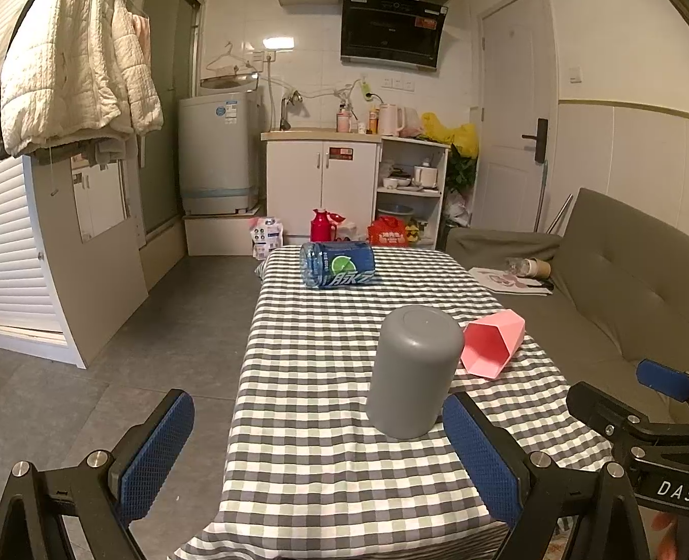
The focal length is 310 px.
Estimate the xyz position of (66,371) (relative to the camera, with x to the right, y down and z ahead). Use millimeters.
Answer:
(-1090, 339, 827)

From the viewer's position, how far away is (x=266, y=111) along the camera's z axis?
2.073 m

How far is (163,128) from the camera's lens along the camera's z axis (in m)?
1.507

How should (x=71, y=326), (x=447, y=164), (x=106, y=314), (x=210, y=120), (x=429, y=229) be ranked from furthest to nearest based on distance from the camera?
(x=429, y=229) → (x=447, y=164) → (x=210, y=120) → (x=106, y=314) → (x=71, y=326)

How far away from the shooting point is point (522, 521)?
0.148ft

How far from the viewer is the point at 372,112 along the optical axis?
2001mm

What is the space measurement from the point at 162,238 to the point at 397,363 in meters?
1.826

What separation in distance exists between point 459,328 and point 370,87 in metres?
2.358

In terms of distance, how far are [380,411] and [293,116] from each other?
2.335 m

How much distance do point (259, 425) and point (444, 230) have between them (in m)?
2.304

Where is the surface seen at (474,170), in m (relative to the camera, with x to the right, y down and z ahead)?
(1.008, -0.850, 2.153)

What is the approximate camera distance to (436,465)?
0.222m

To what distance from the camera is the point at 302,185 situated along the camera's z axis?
1.958 m

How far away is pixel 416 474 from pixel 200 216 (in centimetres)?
203.8

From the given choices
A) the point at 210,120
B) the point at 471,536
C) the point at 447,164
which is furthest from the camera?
the point at 447,164

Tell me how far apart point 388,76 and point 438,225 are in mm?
1224

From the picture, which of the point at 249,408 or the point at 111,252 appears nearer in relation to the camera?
the point at 249,408

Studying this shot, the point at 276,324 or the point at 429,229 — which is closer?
the point at 276,324

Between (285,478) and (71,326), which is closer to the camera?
(285,478)

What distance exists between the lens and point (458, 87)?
2.031 meters

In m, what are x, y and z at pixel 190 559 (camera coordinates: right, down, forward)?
(-0.116, 0.217, 0.147)

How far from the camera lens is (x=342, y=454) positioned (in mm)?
231

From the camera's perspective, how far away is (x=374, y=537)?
0.163 m
